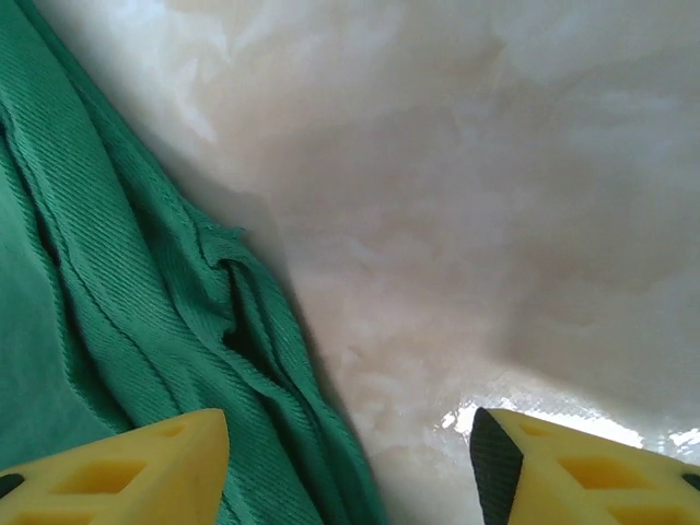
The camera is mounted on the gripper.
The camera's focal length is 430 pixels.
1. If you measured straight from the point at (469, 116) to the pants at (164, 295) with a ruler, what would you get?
10.2 centimetres.
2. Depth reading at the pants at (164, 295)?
13.4 centimetres.
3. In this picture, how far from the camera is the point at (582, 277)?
9.6 centimetres.
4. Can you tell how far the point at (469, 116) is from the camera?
9.9 centimetres.
